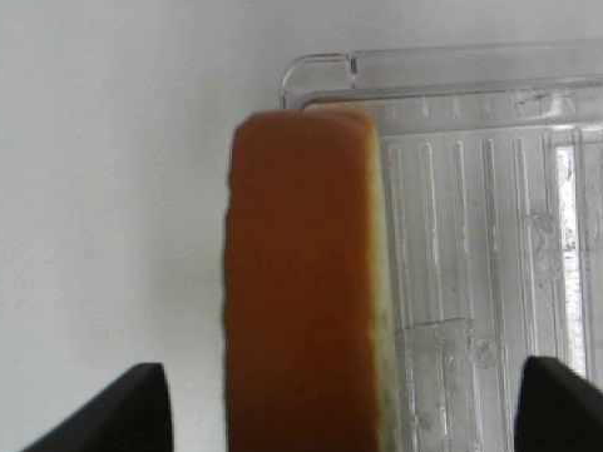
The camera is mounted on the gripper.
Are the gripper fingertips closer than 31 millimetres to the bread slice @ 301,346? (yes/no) No
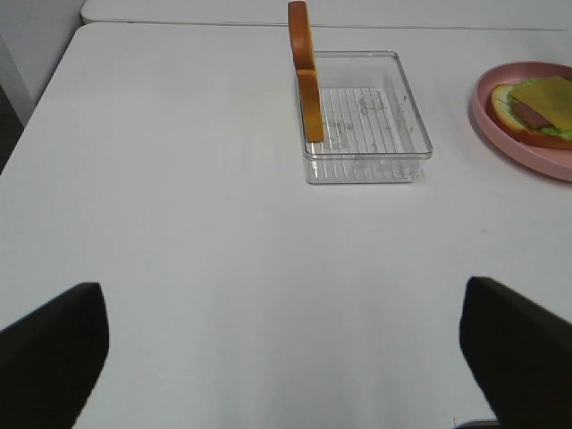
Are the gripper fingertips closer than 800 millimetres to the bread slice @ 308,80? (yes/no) Yes
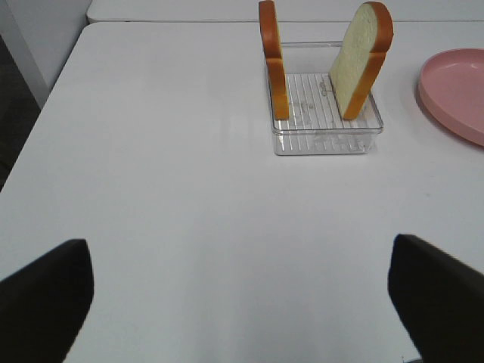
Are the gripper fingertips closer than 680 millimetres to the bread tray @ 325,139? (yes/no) Yes
